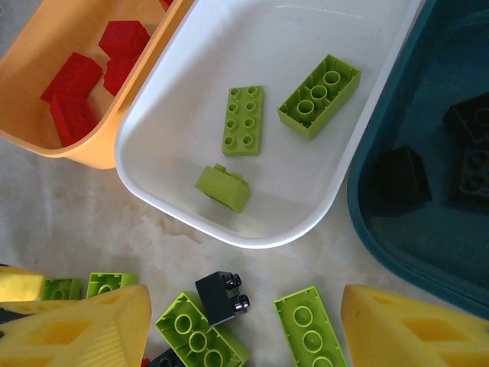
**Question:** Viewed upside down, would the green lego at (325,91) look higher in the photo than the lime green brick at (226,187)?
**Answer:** no

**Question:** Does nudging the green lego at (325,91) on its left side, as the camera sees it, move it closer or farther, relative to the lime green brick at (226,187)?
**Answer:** farther

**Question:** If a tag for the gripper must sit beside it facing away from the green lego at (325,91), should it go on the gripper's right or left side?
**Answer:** left

